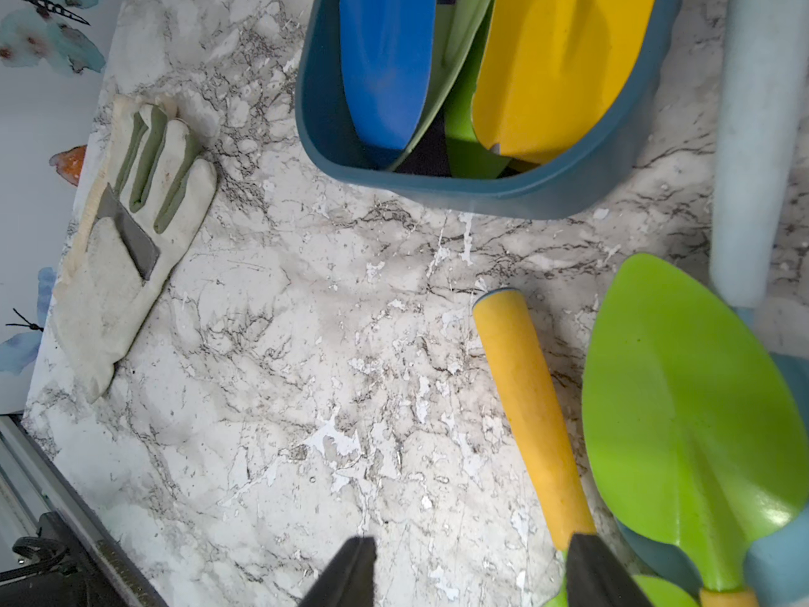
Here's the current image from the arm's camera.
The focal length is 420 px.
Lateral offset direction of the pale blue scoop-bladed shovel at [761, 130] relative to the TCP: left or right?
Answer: Right.
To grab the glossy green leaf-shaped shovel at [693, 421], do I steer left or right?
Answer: Right.
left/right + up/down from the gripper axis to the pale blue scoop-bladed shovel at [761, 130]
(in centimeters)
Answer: Right by 9.7 cm, then up by 8.0 cm.
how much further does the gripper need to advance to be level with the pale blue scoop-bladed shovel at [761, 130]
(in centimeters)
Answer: 8.7 cm.
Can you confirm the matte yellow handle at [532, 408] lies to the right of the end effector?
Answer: Yes.
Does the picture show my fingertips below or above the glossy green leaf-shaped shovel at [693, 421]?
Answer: Below.
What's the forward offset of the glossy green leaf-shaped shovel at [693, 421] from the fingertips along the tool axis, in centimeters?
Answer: 6.1 cm.
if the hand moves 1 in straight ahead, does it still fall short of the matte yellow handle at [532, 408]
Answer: Yes.
